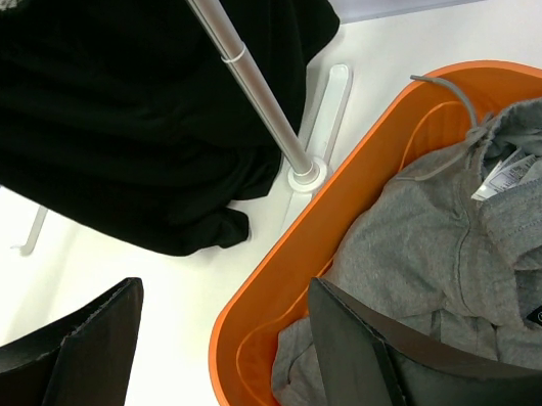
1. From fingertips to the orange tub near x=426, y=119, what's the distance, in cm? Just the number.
34.8
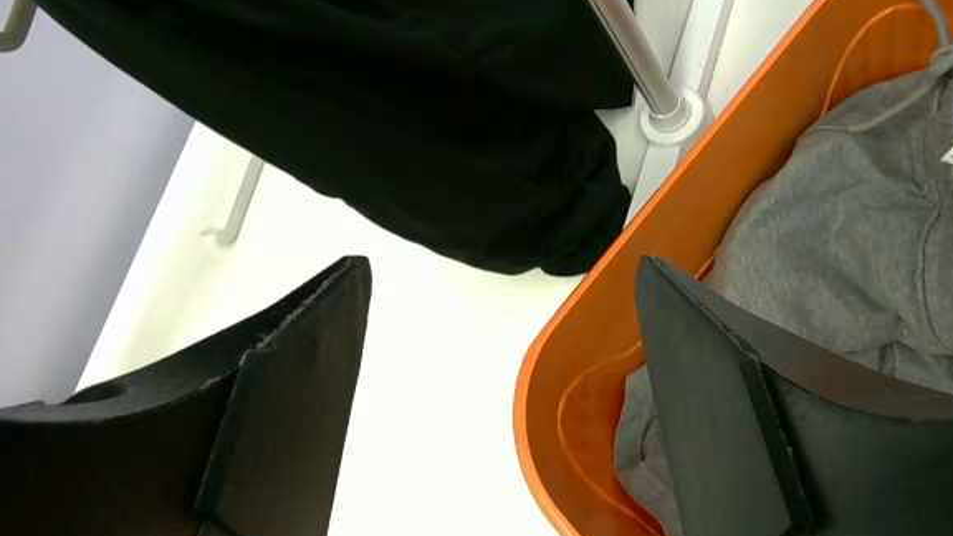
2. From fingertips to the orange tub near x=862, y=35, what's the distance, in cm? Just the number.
35.7
